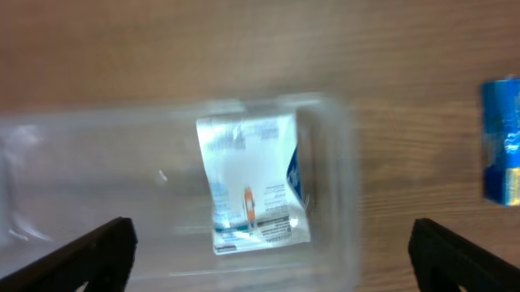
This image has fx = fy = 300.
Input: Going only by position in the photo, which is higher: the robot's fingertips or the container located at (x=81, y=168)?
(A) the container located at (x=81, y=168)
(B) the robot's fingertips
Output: A
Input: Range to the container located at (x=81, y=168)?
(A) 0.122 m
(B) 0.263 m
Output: B
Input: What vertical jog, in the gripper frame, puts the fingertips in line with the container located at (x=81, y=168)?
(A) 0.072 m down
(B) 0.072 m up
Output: A
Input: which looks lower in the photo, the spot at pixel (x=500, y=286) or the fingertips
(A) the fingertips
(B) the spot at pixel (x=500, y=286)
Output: B
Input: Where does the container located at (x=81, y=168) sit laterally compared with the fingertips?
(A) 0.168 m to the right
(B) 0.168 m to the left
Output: B
